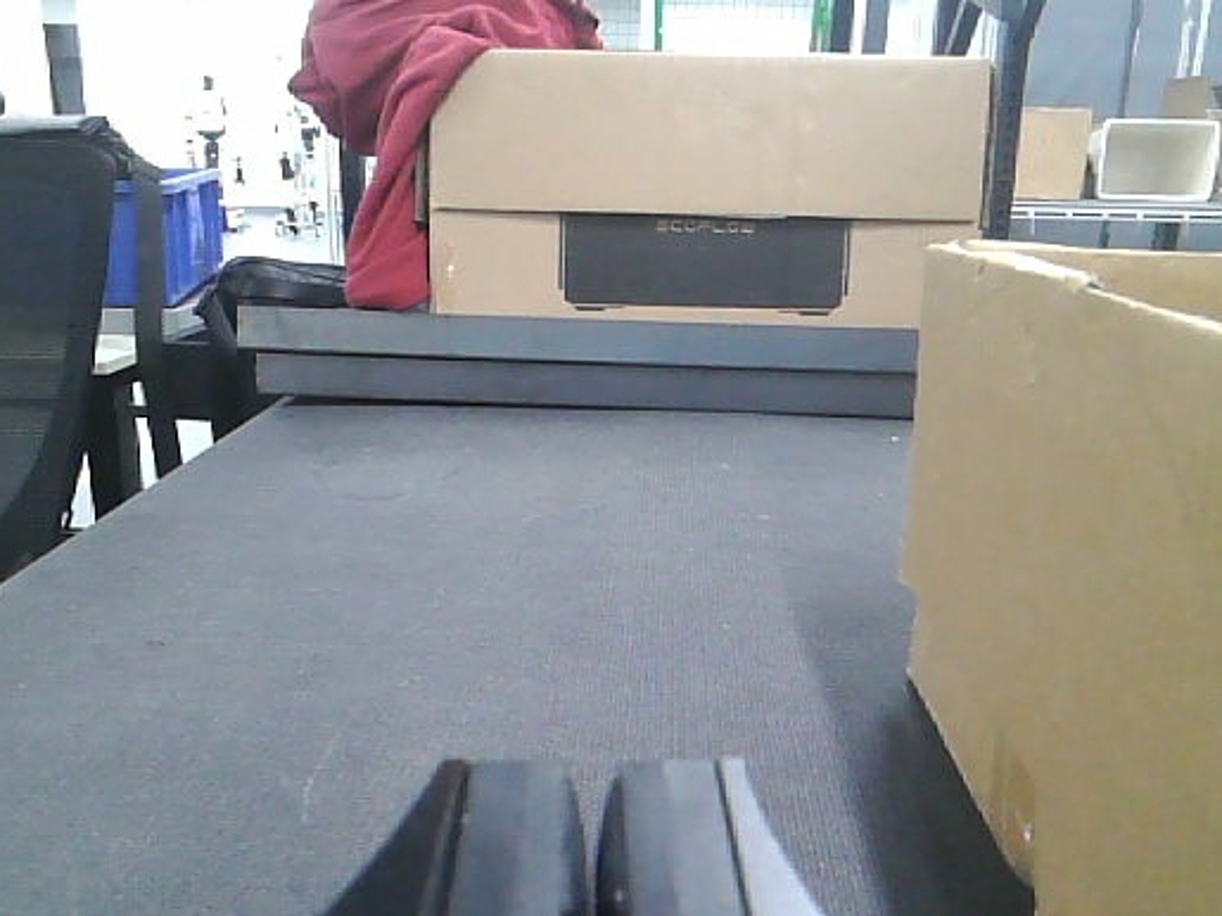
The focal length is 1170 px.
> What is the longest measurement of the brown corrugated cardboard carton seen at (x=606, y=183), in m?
0.451
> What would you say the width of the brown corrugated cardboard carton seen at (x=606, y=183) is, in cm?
20.7
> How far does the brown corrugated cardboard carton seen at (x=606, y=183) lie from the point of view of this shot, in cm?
96.2
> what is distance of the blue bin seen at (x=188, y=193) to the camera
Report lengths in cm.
152.8
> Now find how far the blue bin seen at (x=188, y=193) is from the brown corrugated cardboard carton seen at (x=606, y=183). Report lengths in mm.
784
